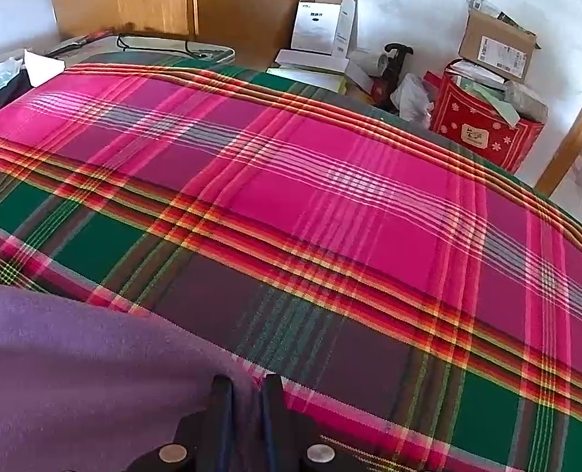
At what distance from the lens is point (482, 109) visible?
729 millimetres

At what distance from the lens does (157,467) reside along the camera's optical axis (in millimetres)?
61

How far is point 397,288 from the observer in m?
0.163

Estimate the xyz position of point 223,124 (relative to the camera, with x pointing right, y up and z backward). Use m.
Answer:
(-0.045, 0.079, -0.233)

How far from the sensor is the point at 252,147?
218 millimetres

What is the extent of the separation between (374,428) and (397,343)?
0.130 feet

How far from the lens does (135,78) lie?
0.901 ft

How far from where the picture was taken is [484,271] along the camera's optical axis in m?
0.179

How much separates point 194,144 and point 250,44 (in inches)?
35.62

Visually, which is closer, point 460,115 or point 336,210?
point 336,210

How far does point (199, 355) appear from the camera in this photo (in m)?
0.113

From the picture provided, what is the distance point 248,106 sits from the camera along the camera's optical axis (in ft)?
0.829

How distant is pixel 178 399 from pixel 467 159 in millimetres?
258

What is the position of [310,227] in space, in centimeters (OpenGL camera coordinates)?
(1.0, 0.4, -18.0)

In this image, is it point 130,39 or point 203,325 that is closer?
point 203,325

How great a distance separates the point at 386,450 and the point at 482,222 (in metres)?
0.154

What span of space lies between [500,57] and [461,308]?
90.5 cm

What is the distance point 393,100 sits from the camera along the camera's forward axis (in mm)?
1045

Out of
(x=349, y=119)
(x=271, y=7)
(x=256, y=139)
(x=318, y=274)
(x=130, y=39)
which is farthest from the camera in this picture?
(x=271, y=7)

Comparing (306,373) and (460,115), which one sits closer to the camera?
(306,373)

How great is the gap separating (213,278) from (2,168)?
0.642ft

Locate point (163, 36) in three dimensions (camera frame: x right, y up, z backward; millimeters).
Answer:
(-315, 555, -788)

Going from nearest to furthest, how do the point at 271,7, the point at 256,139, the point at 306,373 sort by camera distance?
the point at 306,373, the point at 256,139, the point at 271,7
